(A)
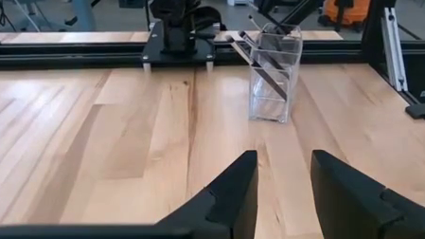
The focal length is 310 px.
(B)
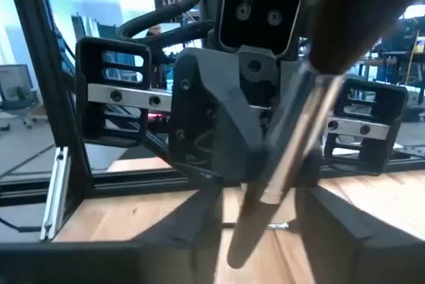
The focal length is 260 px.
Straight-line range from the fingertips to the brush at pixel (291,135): 4 cm.
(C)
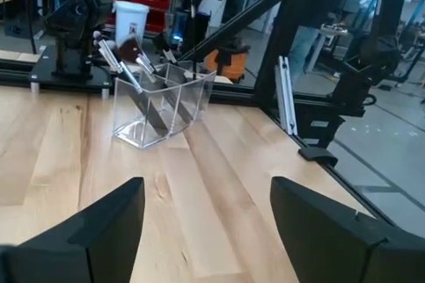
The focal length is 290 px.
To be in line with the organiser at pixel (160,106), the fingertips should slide 4 cm left.
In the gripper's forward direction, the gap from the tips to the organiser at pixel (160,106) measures 26 cm.
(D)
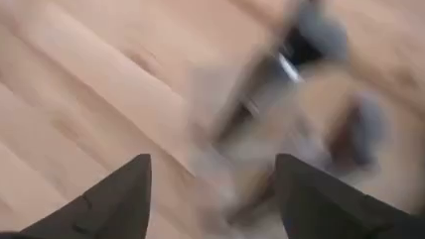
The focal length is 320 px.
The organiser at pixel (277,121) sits 25 cm from the camera.
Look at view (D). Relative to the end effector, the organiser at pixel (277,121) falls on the right.
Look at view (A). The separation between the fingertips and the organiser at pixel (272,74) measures 31 cm.
